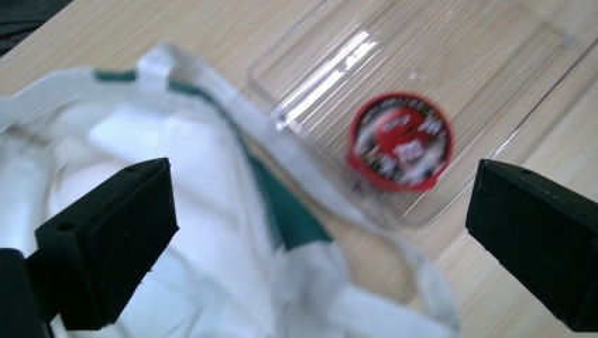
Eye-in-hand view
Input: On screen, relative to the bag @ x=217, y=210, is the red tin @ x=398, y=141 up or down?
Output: Up
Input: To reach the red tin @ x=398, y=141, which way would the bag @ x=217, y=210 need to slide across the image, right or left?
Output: Right
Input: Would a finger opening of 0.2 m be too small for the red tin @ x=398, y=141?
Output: No
